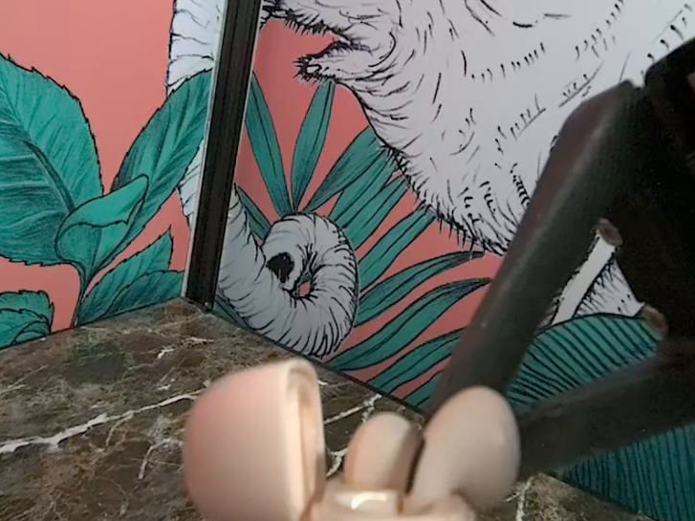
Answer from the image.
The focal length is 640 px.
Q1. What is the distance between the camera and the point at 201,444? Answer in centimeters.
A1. 8.3

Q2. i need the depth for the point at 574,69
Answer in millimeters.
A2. 627

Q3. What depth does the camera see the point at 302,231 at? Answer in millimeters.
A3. 828

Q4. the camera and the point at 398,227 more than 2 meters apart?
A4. no

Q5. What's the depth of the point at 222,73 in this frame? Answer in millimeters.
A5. 827

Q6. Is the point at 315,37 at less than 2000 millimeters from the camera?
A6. yes

